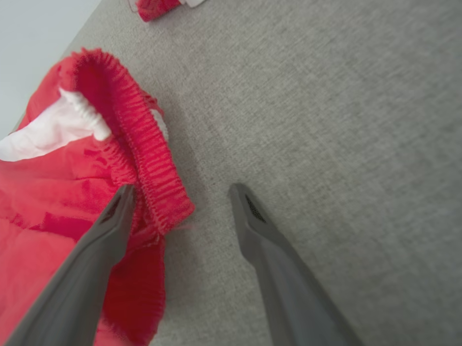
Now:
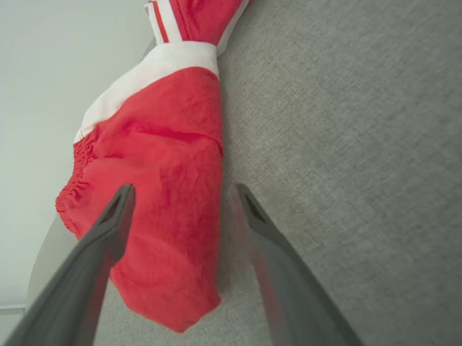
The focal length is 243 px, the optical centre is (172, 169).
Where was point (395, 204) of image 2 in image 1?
[439, 250]
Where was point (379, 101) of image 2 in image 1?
[435, 102]
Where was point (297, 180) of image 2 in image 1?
[302, 195]
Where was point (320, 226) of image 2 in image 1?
[327, 265]
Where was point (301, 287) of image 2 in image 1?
on the gripper
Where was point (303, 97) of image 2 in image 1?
[323, 80]
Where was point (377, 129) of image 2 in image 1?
[427, 141]
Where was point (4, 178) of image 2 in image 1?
out of view
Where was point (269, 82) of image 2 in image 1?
[274, 50]
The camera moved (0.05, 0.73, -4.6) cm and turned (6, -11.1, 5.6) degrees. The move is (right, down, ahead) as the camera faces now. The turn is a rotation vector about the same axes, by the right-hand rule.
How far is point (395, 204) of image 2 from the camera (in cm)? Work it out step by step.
In image 1: (439, 250)
Lens distortion: too large to triangulate
Depth ~ 9.2 cm
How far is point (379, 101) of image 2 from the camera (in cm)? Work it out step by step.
In image 1: (435, 102)
Lens distortion: too large to triangulate
Depth ~ 10.1 cm
